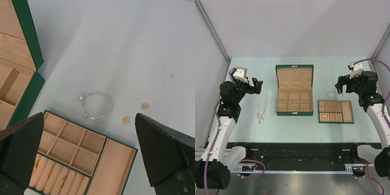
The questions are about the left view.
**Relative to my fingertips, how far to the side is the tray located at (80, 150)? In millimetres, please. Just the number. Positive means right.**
-20

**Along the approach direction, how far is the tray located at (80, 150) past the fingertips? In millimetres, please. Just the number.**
48

